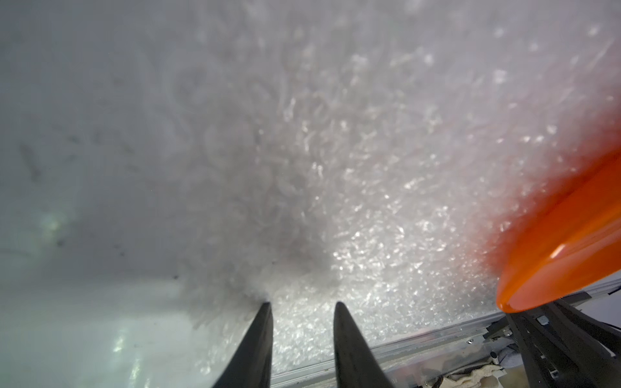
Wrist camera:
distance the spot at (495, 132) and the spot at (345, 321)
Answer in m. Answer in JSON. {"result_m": 0.076}
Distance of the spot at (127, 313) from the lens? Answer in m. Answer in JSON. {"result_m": 0.084}
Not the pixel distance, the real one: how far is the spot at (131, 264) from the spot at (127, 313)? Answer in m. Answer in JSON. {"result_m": 0.031}
